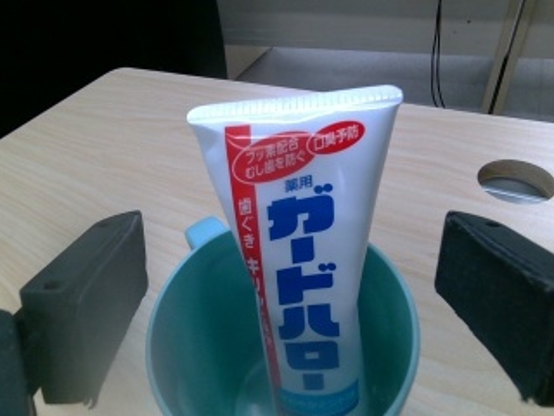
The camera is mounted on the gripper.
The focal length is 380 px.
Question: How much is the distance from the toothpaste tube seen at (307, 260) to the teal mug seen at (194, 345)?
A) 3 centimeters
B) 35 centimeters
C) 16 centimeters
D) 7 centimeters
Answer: D)

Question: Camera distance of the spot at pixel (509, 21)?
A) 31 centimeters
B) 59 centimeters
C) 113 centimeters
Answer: C)

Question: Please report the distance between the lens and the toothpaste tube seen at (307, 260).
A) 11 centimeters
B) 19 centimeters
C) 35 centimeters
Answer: A)

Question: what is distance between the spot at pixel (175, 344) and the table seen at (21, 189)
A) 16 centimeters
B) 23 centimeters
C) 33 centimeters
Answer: C)

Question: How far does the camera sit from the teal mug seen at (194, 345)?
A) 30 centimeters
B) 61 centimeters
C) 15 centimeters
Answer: C)

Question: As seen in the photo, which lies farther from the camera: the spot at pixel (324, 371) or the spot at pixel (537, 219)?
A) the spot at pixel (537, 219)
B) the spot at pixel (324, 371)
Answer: A)

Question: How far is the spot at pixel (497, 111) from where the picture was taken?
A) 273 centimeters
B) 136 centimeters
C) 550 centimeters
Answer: B)

